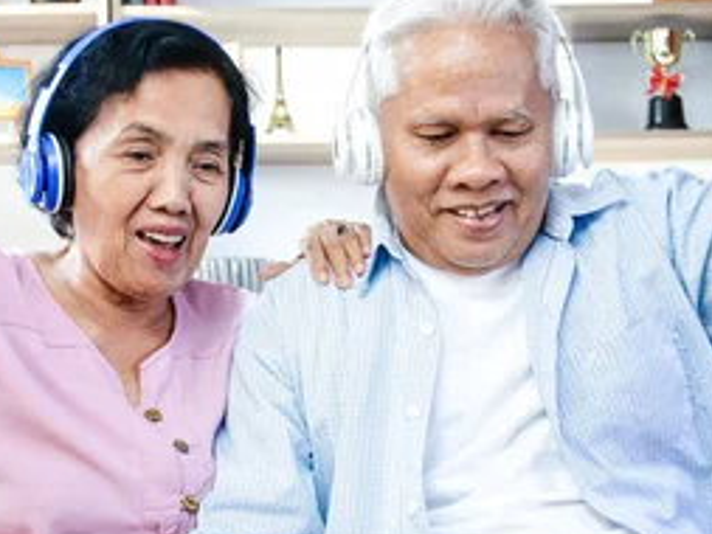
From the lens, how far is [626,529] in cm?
167

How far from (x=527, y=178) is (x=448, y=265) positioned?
14 centimetres

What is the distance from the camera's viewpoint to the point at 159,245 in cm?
176

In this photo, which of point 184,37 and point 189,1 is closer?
point 184,37

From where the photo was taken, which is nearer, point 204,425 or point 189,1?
point 204,425

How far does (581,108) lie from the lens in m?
1.82

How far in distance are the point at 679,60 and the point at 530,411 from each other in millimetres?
2943

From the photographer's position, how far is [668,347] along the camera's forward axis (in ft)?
5.74

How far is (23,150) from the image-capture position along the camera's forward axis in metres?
1.84

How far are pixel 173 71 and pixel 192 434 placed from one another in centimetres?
39

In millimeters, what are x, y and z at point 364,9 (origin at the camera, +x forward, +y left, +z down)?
(4246, -21, -650)

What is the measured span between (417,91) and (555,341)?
300 millimetres

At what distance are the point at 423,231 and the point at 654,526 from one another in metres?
0.40

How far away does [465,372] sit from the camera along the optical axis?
1.76 m

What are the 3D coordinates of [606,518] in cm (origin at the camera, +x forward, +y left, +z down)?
(168, -25, 26)

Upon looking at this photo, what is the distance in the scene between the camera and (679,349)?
177 cm

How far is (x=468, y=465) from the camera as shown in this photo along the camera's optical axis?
1.72 metres

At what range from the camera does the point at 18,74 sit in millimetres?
4107

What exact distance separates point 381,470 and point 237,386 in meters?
0.19

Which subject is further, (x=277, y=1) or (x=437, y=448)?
(x=277, y=1)

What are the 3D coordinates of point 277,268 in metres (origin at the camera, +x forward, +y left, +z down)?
(2.05, 0.10, 0.00)
